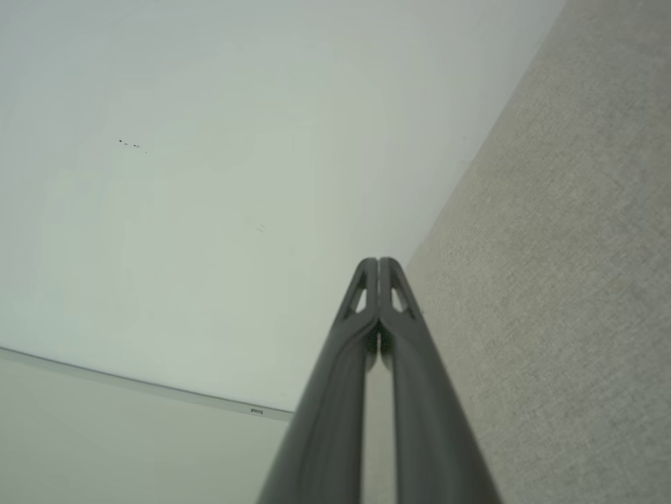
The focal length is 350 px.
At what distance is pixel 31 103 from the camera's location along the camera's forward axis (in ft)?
2.015

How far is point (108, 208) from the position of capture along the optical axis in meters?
0.718

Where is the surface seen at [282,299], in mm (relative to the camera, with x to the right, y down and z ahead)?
(-120, 108, 805)

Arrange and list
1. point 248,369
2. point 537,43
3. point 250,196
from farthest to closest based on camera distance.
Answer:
point 248,369
point 250,196
point 537,43

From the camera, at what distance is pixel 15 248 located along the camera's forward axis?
0.822 metres

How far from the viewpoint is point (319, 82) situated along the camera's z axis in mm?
520

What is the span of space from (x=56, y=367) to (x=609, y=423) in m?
1.307

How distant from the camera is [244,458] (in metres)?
1.060

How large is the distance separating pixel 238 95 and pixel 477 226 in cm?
43.2

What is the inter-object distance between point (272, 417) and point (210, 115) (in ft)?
3.121

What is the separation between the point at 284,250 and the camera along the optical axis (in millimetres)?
719

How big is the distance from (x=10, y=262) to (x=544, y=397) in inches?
43.63

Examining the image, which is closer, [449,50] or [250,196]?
[449,50]

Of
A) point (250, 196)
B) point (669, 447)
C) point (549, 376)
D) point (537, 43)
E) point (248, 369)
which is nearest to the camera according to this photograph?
point (669, 447)

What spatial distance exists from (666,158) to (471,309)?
16.8 centimetres

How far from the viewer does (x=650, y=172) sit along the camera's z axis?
0.493ft

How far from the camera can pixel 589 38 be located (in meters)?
0.227

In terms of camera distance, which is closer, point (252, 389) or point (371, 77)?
point (371, 77)

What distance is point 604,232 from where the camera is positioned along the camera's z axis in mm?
167

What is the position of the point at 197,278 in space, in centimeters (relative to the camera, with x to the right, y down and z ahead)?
(-30.6, 5.9, 79.7)

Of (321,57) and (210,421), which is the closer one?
(321,57)

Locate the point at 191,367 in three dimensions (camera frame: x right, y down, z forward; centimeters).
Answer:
(-40.4, 32.3, 100.5)
